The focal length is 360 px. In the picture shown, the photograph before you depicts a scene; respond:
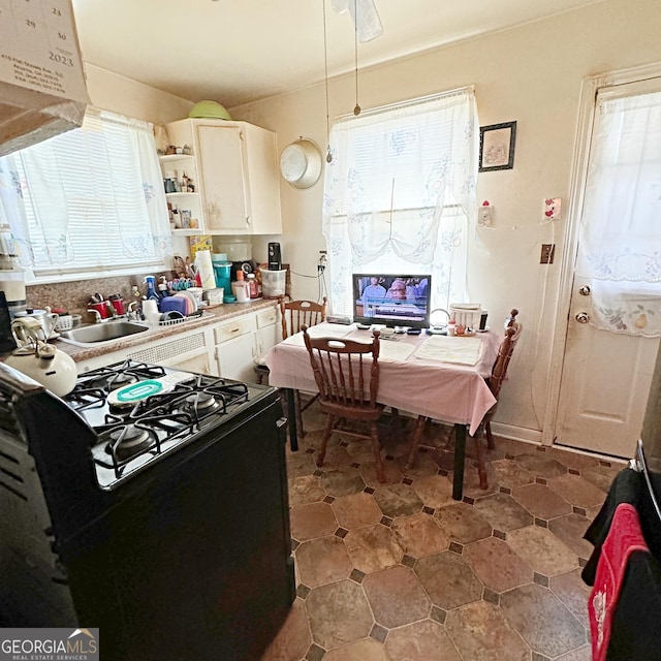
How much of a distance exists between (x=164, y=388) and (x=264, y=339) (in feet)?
6.14

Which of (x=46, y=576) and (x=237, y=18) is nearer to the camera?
(x=46, y=576)

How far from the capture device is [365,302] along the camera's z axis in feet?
8.15

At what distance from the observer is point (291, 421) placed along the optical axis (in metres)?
2.36

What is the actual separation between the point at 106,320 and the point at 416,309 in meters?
2.04

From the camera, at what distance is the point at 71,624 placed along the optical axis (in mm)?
684

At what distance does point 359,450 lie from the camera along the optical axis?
241cm

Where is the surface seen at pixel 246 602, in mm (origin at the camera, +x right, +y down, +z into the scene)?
(-261, 844, 1111)

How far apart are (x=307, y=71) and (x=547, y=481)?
10.0 ft

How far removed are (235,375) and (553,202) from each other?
7.87ft

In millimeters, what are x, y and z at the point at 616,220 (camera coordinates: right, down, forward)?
(1568, -604, 1967)

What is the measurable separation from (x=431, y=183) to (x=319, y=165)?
92 cm

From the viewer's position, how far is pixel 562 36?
1937 millimetres

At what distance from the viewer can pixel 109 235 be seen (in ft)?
7.95

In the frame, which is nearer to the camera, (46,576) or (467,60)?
(46,576)

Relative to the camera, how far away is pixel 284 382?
2252mm

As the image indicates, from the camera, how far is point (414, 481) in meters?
2.09

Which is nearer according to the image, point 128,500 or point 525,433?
point 128,500

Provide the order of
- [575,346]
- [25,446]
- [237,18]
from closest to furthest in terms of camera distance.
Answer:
1. [25,446]
2. [237,18]
3. [575,346]

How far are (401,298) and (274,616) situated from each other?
1.78m

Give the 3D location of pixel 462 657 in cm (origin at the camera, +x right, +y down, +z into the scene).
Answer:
(45, 112, 123)

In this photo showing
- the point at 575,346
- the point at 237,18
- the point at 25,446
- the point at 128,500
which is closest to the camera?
the point at 25,446

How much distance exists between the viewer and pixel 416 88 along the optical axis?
2.34m
